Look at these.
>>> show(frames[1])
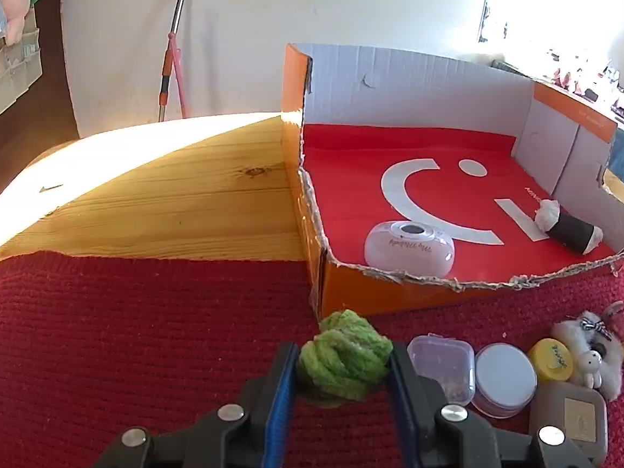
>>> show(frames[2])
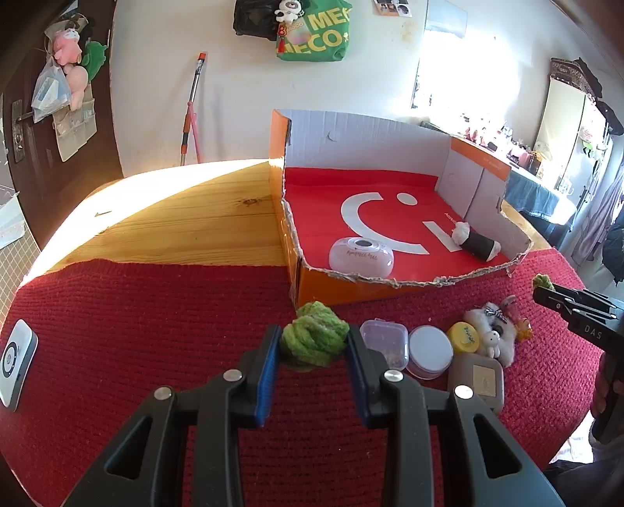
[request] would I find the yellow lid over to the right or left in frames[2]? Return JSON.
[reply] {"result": "right"}
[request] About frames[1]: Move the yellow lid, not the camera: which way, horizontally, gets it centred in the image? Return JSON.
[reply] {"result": "left"}
